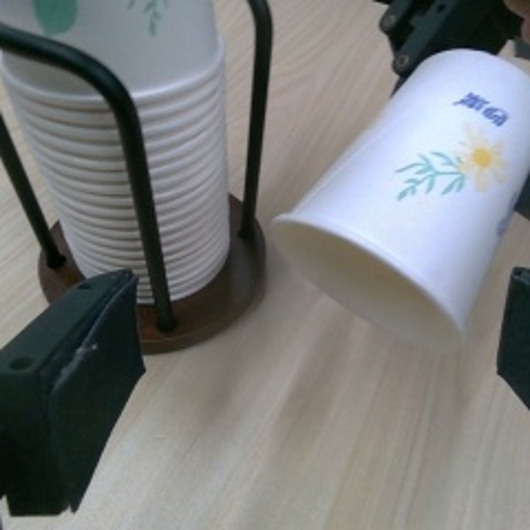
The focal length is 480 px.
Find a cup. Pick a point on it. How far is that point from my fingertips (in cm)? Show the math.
Where the fingertips would meet: pixel (315, 297), depth ≈ 11.4 cm
Cup: pixel (389, 235), depth ≈ 12.4 cm
Forward = object depth - fingertip depth = 12.4 - 11.4 = 1.0 cm
Right of the fingertips ≈ 2.0 cm
Down from the fingertips ≈ -1.5 cm
Total distance = √(forward² + right² + down²) = √(1.0² + 2.0² + (-1.5)²) = 2.7 cm
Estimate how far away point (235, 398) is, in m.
0.199
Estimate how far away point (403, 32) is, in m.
0.198
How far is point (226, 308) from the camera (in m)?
0.215
